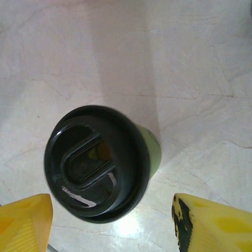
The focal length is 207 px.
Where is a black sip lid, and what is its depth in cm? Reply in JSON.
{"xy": [95, 163], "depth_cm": 14.6}
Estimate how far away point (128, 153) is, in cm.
13.6
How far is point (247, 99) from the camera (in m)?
0.204
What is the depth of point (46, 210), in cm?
8.7
